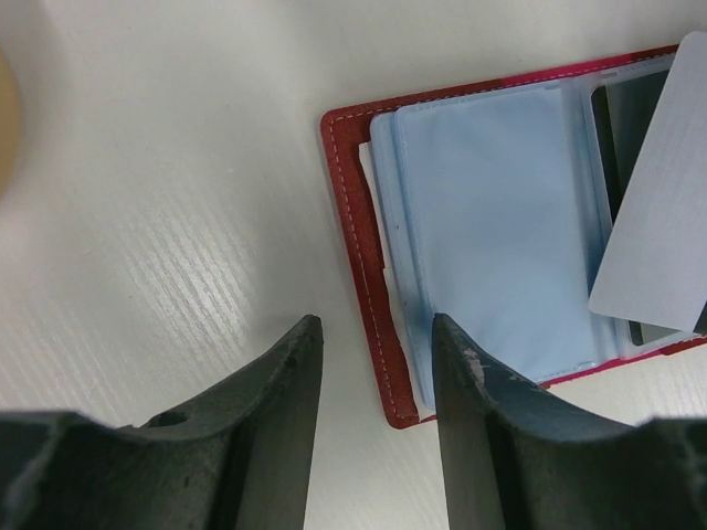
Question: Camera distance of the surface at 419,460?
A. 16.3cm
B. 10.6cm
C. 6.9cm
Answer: A

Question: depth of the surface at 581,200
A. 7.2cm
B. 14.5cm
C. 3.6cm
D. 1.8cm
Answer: B

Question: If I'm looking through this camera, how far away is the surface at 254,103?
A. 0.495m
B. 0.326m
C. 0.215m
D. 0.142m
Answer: D

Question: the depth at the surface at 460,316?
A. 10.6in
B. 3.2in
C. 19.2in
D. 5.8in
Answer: D

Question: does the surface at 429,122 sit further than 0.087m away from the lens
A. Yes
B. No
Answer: A

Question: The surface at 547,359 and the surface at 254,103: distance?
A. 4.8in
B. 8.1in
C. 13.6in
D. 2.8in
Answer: A

